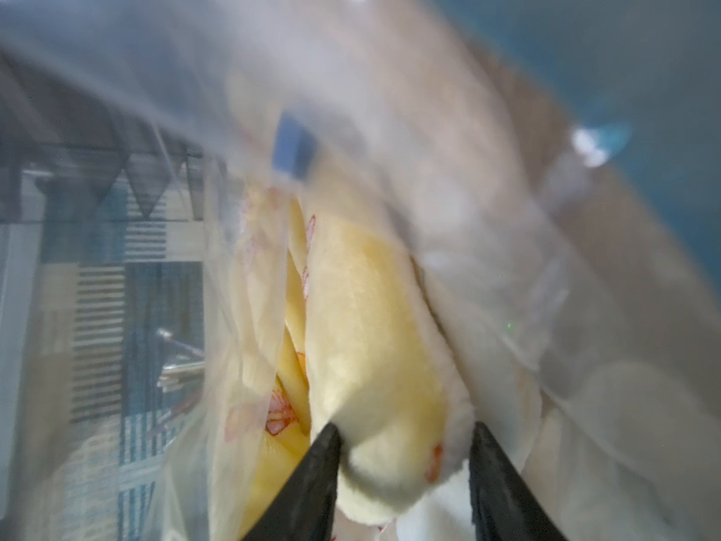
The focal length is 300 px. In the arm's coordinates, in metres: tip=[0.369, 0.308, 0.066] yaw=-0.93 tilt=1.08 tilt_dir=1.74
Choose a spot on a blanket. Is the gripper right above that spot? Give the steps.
Blanket: pixel (370, 336)
Spot straight below the gripper: (407, 441)
Error right in the image ≈ -0.002 m
Error up in the image ≈ 0.031 m
Image right, in the arm's axes = (cos(yaw), sin(yaw)) = (cos(-0.93), sin(-0.93)) = (0.598, -0.802)
Image up, in the arm's axes = (-sin(yaw), cos(yaw)) = (0.802, 0.598)
Move = error right * image right + error up * image up = -0.002 * (0.598, -0.802) + 0.031 * (0.802, 0.598) = (0.024, 0.020) m
Goal = tip + move = (0.369, 0.308) + (0.024, 0.020) = (0.393, 0.328) m
Length of the move = sqrt(0.024^2 + 0.020^2) = 0.031 m
Lined up (within 0.02 m)? 0.031 >= 0.02, so no
